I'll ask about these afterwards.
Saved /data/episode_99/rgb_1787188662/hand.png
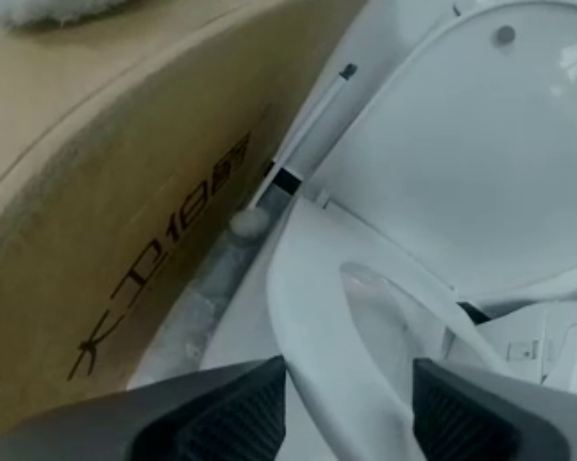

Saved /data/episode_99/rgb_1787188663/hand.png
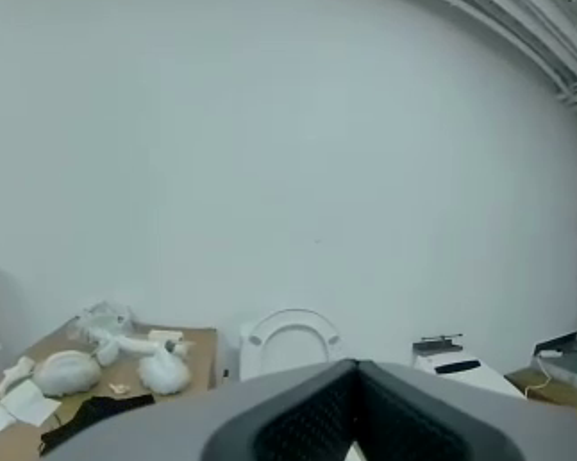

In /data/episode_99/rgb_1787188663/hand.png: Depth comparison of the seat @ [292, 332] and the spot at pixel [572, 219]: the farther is the spot at pixel [572, 219].
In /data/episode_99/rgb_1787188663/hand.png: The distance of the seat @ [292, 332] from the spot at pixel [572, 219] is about 2509 millimetres.
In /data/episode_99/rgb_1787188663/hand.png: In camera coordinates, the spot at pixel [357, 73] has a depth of 1156 millimetres.
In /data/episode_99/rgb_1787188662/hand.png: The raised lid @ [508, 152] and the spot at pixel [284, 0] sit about 244 millimetres from each other.
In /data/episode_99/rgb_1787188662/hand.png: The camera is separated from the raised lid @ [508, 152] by 208 millimetres.
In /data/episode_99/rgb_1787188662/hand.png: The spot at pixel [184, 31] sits 118 millimetres from the camera.
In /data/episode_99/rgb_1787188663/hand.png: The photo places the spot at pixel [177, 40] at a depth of 1022 millimetres.
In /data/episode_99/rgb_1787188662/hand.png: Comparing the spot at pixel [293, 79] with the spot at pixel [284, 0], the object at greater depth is the spot at pixel [293, 79].
